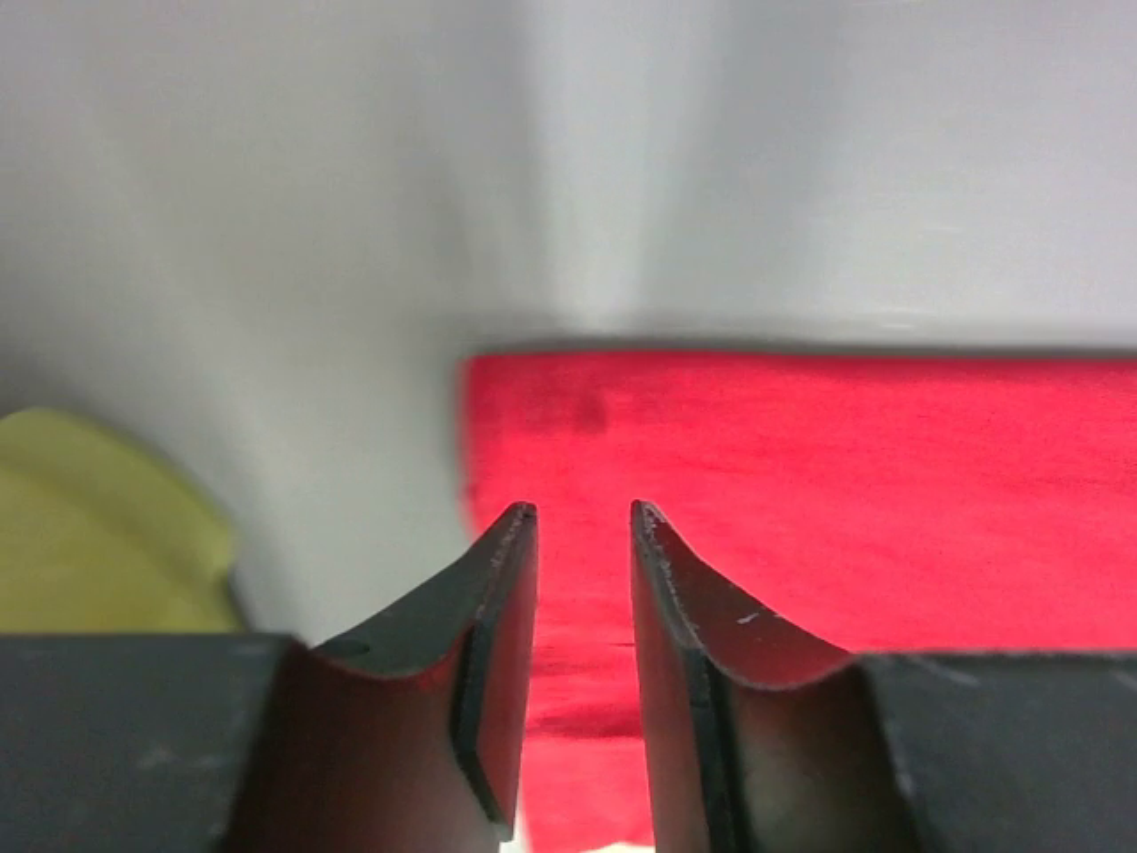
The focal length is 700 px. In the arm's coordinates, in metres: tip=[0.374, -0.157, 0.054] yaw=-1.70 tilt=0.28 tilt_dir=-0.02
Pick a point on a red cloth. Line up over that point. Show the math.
Red cloth: pixel (901, 502)
Spot straight below the gripper: (587, 428)
Error right in the image ≈ 0.083 m
Error up in the image ≈ -0.020 m
Image right, in the arm's axes = (cos(yaw), sin(yaw)) = (cos(-1.70), sin(-1.70)) = (-0.129, -0.992)
Image up, in the arm's axes = (-sin(yaw), cos(yaw)) = (0.992, -0.129)
Move = error right × image right + error up × image up = 0.083 × (-0.129, -0.992) + (-0.020) × (0.992, -0.129) = (-0.031, -0.080) m
Target = tip + move = (0.374, -0.157) + (-0.031, -0.080) = (0.343, -0.237) m
Distance to move = √((-0.031)² + (-0.080)²) = 0.086 m
Lined up before moving (within 0.02 m)? 0.086 ≥ 0.02, so no
